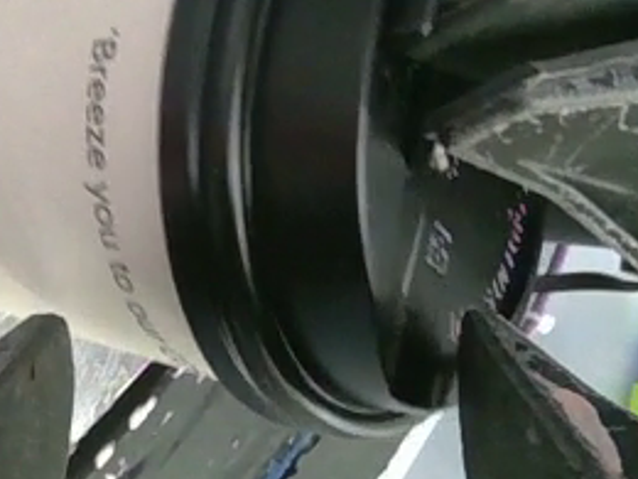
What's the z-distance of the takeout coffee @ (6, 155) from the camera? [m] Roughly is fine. 0.14 m from the camera.
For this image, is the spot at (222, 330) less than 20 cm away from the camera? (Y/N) Y
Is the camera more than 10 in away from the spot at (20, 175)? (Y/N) N
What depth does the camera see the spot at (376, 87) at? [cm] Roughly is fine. It's roughly 12 cm from the lens.
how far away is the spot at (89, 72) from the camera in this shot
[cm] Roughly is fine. Maybe 13 cm.
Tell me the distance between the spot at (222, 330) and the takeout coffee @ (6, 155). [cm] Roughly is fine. 4 cm
